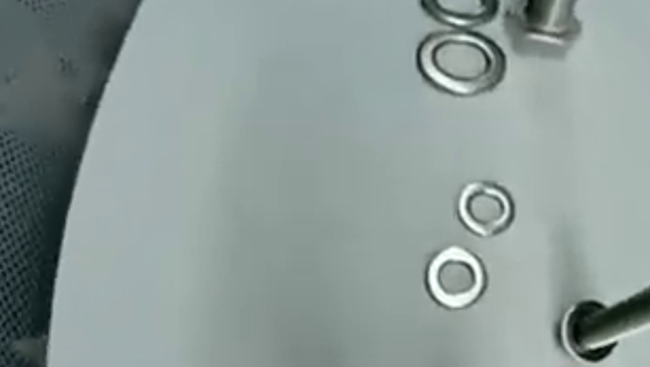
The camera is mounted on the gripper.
<question>depth from camera for the small washer at (x=454, y=255)
Round it. Use a full sentence.</question>
<answer>The small washer at (x=454, y=255) is at a depth of 6 inches.</answer>
<question>So how far away from us is the slim metal bolt at (x=596, y=327) in this picture? Round it. Use a full sentence.</question>
<answer>In this image, the depth of the slim metal bolt at (x=596, y=327) is roughly 5 inches.</answer>
